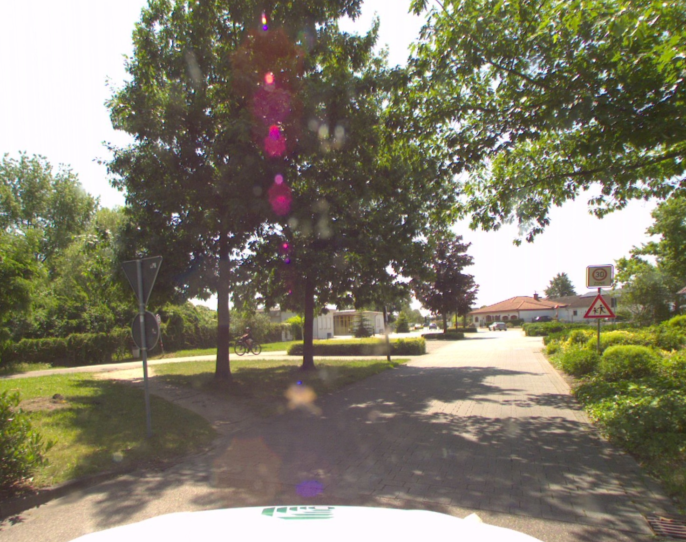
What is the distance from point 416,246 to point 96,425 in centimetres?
1240

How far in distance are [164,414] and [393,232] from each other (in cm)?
927

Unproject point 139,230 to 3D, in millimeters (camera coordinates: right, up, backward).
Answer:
(-4954, 974, -10647)

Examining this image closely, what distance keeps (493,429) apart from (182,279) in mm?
8124

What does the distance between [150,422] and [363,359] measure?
47.0ft

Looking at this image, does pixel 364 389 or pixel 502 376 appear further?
pixel 502 376

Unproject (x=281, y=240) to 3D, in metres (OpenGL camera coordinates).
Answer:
(-1.85, 0.85, -13.32)

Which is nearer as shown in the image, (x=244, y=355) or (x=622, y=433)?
(x=622, y=433)

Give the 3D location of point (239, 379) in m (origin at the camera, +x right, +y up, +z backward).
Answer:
(-3.03, -3.08, -12.56)

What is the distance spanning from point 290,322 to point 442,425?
3897 centimetres

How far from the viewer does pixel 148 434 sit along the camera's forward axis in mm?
6428

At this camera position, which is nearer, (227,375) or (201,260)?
(227,375)

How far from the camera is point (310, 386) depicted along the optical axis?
38.9ft

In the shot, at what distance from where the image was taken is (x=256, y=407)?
349 inches

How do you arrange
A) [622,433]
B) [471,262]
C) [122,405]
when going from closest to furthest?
1. [622,433]
2. [122,405]
3. [471,262]

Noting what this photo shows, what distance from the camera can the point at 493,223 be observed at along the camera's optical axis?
12616 millimetres

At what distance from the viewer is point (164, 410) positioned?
8442mm

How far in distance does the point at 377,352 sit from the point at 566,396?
46.7 feet

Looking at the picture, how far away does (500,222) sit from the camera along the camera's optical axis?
12559 millimetres

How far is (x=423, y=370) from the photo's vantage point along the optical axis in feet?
50.0

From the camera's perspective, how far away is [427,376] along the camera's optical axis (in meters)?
13.5

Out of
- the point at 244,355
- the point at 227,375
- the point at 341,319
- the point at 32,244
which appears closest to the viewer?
the point at 227,375

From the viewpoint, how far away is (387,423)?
7195 millimetres
